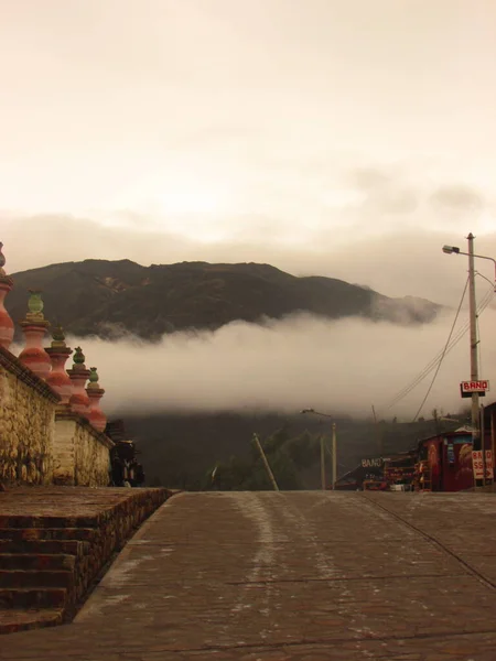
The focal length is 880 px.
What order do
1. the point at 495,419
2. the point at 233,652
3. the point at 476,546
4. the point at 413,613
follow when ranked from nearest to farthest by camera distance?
the point at 233,652, the point at 413,613, the point at 476,546, the point at 495,419

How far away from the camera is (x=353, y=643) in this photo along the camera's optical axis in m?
6.91

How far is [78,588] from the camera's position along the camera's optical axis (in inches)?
341

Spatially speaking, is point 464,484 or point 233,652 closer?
point 233,652

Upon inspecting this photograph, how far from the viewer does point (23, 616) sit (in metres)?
7.70

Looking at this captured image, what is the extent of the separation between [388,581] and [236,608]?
1.95 meters

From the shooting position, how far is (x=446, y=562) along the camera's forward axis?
412 inches

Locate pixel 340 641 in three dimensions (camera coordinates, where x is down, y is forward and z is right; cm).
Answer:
(247, 700, 73)

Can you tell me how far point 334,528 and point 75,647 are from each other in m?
6.98

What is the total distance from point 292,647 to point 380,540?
5.48m

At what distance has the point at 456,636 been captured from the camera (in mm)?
7102

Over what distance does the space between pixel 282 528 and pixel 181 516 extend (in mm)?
2364

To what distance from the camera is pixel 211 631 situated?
738 centimetres

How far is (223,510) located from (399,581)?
6953mm

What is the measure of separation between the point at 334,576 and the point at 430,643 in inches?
109

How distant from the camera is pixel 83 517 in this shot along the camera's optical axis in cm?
945

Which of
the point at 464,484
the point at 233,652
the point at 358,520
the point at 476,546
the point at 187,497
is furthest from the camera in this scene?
the point at 464,484

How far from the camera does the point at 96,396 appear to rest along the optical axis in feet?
90.1

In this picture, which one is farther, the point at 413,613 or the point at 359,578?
the point at 359,578

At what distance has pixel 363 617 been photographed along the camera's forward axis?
7793 mm

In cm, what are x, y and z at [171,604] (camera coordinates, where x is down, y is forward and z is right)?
(262, 845, -73)

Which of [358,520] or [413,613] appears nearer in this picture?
[413,613]

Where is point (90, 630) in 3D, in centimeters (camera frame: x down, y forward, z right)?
(254, 746, -133)
